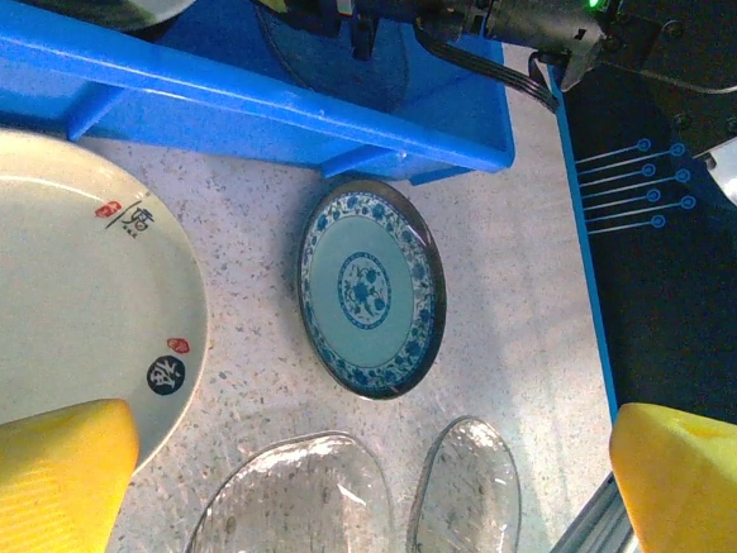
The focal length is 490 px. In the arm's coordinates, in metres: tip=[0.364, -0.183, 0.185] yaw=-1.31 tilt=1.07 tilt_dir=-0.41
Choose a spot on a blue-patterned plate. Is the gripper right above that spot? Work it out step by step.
Blue-patterned plate: at (371, 290)
Spot straight below the gripper: (65, 406)
Gap right in the picture ≈ 0.185 m
Gap up in the picture ≈ 0.077 m
Picture right, in the arm's axes = (cos(yaw), sin(yaw)) = (cos(-1.31), sin(-1.31)) = (0.258, -0.966)
Picture up, in the arm's axes = (-sin(yaw), cos(yaw)) = (0.966, 0.258)
Move = gap right * picture right + gap up * picture up = 0.185 * (0.258, -0.966) + 0.077 * (0.966, 0.258) = (0.122, -0.159) m
Target = tip + move = (0.364, -0.183) + (0.122, -0.159) = (0.486, -0.342) m
Length of the move = sqrt(0.122^2 + (-0.159)^2) = 0.200 m
Lined up (within 0.02 m)? 0.200 >= 0.02, so no
